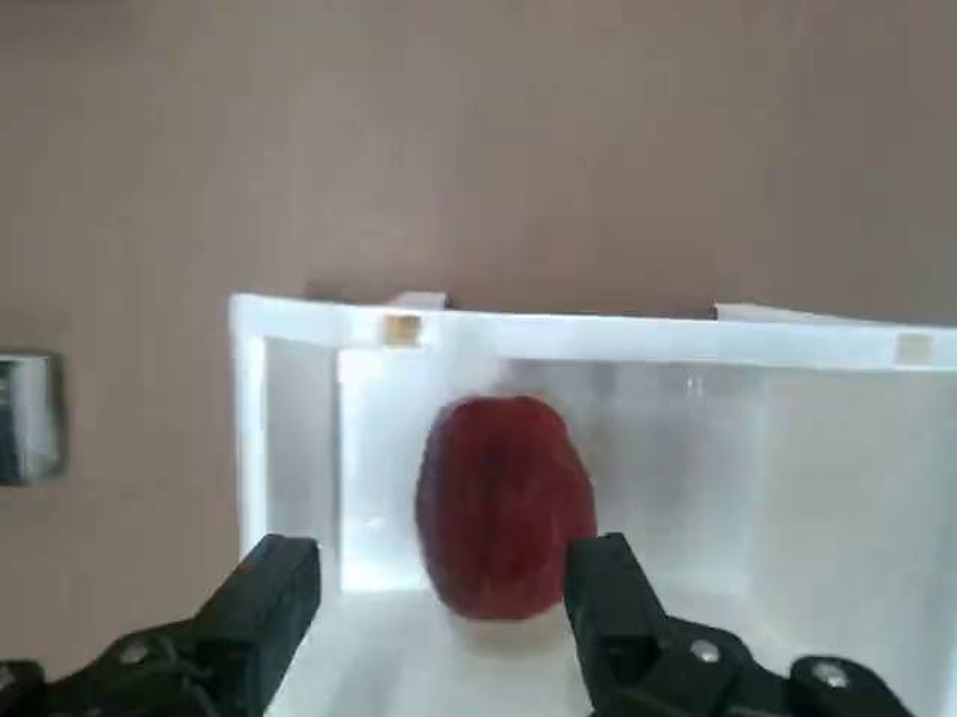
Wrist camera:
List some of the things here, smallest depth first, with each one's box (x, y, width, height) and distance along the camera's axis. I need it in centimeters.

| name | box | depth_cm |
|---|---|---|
| red apple | [416, 396, 181, 224] | 20.3 |
| silver black object | [0, 353, 66, 132] | 24.2 |
| white plastic bin | [232, 296, 725, 421] | 26.7 |

